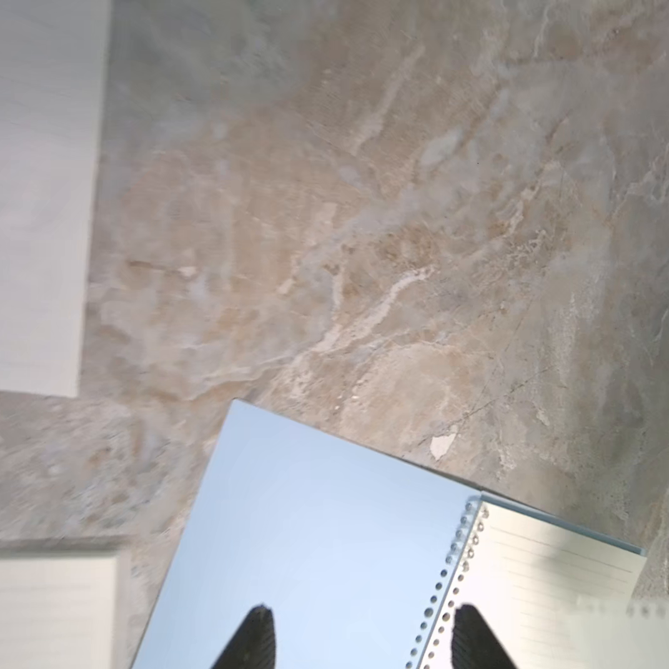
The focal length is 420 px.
> What left-right shift would put the TCP in line with the light blue notebook at column 327, row 532? Measure in cm.
2.4cm to the left, roughly.
> I need the approach-axis distance from the fingertips to the light blue notebook at column 327, row 532. Measure in cm.
Close to 13.8cm.
